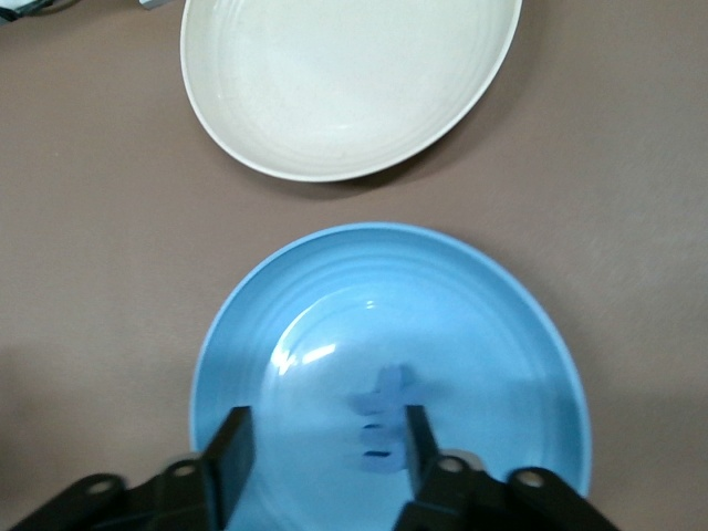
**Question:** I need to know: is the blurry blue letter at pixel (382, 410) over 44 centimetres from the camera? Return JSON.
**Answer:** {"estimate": false}

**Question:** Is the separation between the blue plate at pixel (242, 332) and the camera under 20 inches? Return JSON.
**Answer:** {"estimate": true}

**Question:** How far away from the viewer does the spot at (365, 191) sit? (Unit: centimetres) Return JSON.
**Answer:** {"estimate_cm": 24.4}

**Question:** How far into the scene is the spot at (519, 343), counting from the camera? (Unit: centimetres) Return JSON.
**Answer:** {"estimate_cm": 20.7}

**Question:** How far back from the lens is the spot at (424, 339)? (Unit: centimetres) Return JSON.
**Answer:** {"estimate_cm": 22.6}

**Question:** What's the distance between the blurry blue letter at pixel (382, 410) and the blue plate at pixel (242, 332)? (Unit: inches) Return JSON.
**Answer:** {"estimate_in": 3.5}

